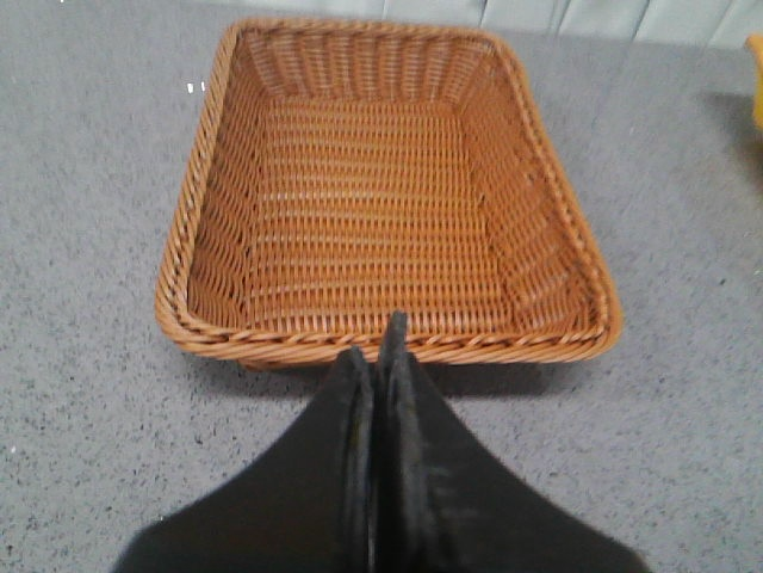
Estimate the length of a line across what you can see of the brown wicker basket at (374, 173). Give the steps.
Real size ≈ 24.3 cm
Edges: (181, 192), (572, 192)
Size in the image = 572 − 181 = 391 px
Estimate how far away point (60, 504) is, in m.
0.284
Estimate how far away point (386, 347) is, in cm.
11.8
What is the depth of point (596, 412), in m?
0.349
